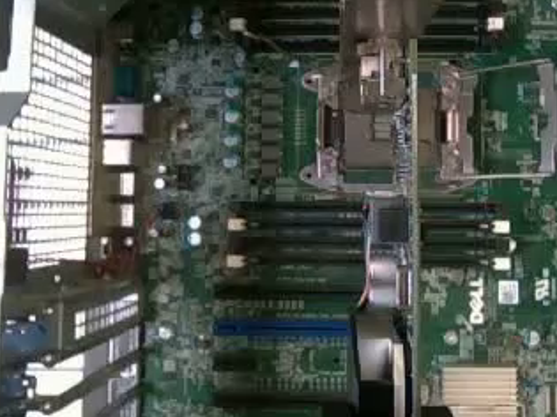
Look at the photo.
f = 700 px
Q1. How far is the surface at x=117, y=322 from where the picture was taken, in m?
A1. ~0.377 meters

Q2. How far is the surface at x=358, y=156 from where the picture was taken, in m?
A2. ~0.400 meters

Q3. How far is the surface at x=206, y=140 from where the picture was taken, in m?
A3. ~0.415 meters

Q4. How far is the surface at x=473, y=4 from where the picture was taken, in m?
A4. ~0.390 meters

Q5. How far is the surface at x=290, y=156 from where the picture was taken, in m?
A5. ~0.407 meters

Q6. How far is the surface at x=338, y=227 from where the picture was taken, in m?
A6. ~0.401 meters

